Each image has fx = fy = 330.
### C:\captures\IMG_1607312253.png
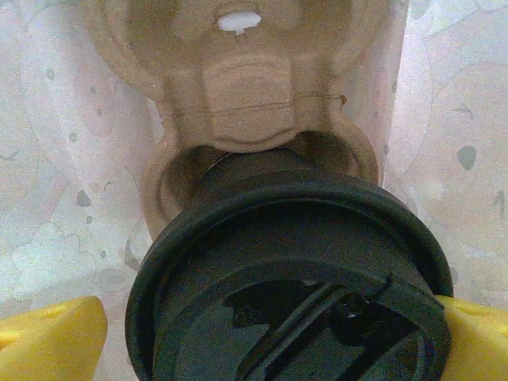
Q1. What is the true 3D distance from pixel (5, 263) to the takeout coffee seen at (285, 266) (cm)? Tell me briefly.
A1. Approximately 22.7 centimetres.

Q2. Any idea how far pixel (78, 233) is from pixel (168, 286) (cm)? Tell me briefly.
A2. The distance is about 14.7 centimetres.

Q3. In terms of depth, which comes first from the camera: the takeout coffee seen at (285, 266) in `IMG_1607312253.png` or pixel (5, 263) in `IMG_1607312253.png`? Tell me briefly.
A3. The takeout coffee seen at (285, 266) in `IMG_1607312253.png`.

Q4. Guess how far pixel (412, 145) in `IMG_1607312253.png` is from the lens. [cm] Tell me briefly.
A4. Around 18.0 centimetres.

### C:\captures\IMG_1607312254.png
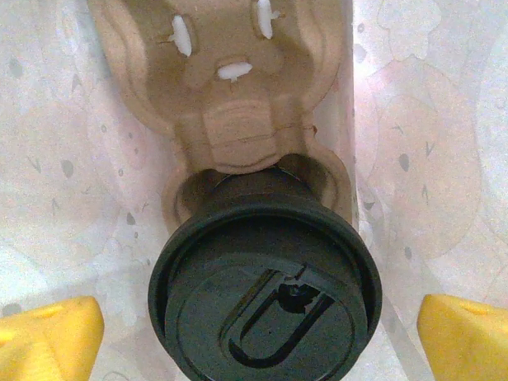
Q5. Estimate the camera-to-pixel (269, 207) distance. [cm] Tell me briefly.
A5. That's 9.3 centimetres.

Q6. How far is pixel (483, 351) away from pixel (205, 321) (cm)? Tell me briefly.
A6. Estimated: 6.6 centimetres.

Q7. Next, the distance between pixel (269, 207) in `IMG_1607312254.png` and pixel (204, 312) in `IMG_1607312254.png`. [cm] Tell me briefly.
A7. Estimated: 3.3 centimetres.

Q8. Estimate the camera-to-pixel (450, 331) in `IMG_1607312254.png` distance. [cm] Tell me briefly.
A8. Around 8.0 centimetres.

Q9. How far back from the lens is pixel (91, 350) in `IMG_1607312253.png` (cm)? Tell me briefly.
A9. About 8.9 centimetres.

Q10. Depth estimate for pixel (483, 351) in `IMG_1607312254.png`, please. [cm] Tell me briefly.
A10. Pixel (483, 351) in `IMG_1607312254.png` sits about 6.8 centimetres away.

